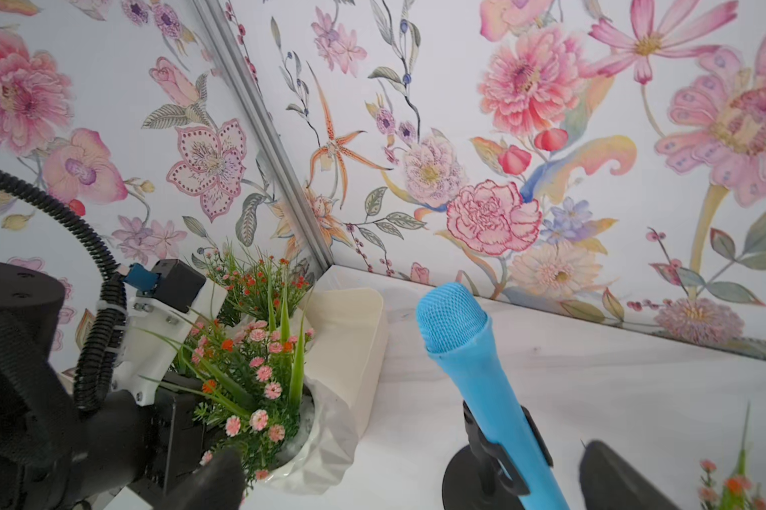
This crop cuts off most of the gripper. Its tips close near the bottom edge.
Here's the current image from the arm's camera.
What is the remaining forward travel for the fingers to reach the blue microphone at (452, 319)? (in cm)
12.0

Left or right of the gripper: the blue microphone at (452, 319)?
right

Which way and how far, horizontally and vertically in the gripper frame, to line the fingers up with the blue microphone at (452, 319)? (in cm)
right: 2.8 and down: 2.9

